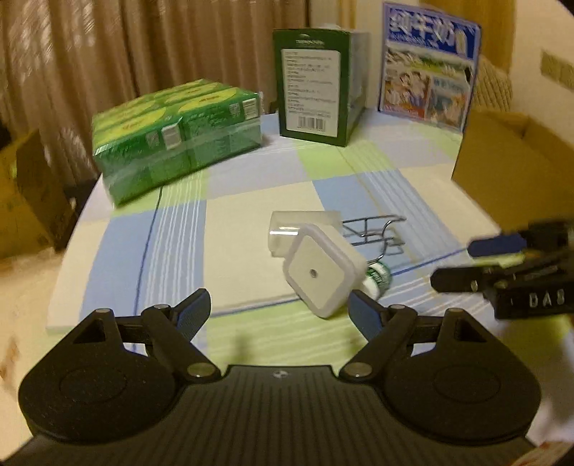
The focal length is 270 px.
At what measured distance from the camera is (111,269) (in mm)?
263

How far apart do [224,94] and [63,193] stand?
37.79 inches

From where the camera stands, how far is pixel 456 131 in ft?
1.670

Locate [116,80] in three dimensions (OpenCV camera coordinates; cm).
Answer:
(-82.9, -74.8, 101.3)

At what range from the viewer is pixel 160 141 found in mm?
328

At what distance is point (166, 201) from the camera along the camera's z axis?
13.64 inches

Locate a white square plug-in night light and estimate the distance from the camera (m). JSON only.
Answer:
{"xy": [323, 272], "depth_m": 0.207}

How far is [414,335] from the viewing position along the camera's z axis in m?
0.085

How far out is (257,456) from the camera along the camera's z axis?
0.035m

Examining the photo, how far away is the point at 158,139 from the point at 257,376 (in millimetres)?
349

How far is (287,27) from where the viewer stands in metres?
1.085

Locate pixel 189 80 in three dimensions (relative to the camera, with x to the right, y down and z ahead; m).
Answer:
(-0.452, -0.733, 1.135)

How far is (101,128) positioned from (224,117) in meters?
0.208

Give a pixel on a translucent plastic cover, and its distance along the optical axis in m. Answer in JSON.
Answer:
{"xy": [305, 228], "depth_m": 0.215}

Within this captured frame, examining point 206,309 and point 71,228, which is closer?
point 206,309

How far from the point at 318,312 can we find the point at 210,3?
4.413 ft

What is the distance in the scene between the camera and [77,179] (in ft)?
4.078

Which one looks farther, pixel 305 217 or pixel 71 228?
pixel 71 228
